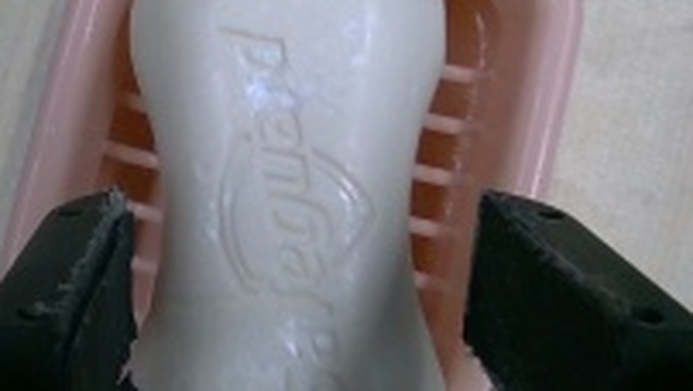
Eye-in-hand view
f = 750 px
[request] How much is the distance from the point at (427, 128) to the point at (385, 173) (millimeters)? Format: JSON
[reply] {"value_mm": 34}
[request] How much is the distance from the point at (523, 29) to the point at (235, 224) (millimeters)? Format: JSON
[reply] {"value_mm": 62}
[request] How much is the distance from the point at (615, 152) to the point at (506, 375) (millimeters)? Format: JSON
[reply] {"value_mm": 85}
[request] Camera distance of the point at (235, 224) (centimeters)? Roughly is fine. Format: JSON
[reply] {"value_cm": 11}
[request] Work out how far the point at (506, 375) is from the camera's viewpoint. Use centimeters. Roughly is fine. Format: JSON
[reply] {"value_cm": 9}
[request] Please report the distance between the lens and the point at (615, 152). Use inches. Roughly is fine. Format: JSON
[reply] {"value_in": 6}
